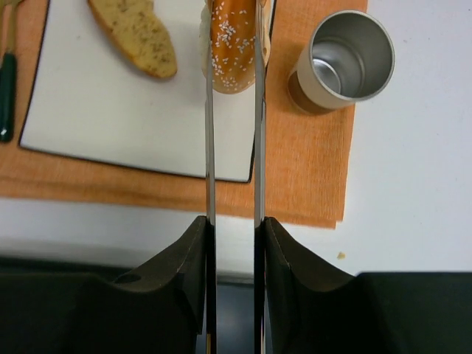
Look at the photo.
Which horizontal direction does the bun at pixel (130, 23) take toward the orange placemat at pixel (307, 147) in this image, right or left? right
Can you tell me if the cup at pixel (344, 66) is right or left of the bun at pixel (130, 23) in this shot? right
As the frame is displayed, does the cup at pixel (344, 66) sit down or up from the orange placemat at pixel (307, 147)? up
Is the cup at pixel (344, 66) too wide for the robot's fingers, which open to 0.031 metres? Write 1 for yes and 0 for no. 1
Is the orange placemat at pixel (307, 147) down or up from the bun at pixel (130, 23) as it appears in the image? down
